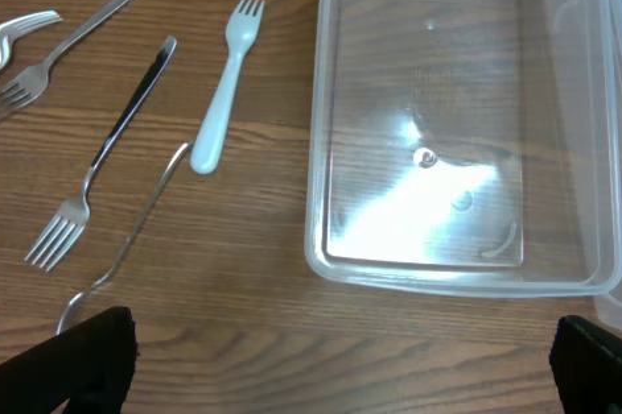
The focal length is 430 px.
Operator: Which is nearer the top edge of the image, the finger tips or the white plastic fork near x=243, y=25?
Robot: The white plastic fork near x=243, y=25
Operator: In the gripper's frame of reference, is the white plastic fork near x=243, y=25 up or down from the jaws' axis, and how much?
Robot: Up 2.9 cm
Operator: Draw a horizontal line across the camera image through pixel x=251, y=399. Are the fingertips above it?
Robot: Yes
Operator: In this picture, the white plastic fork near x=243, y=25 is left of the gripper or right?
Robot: Left
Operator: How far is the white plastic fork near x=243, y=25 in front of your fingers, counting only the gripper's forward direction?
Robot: 30.7 cm
